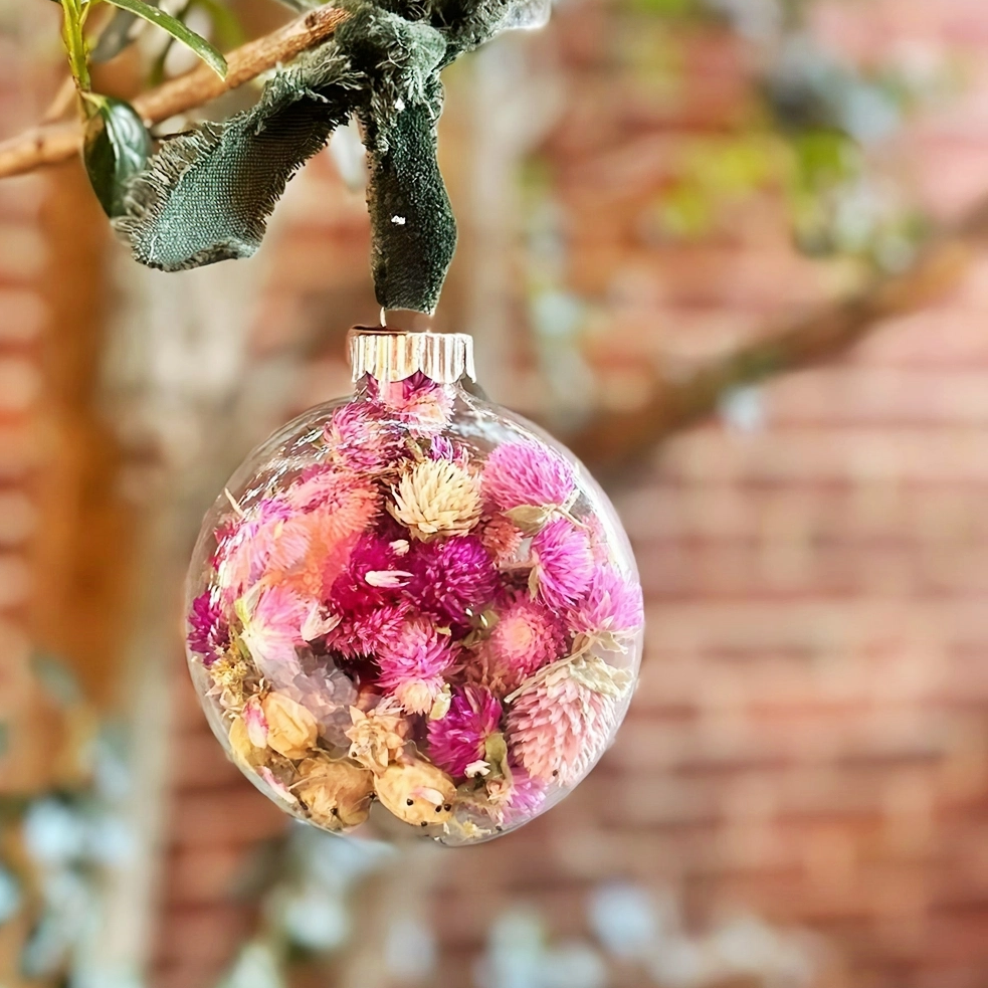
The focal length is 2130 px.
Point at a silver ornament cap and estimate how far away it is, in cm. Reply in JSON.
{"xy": [409, 355], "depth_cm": 37.9}
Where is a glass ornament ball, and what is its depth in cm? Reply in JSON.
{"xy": [415, 605], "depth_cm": 36.1}
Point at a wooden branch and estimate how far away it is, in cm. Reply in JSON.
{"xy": [70, 140], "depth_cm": 39.9}
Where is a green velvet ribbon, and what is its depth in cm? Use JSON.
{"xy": [342, 88], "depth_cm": 35.4}
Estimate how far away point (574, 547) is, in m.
0.371
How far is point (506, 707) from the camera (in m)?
0.364
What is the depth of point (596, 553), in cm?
37.6
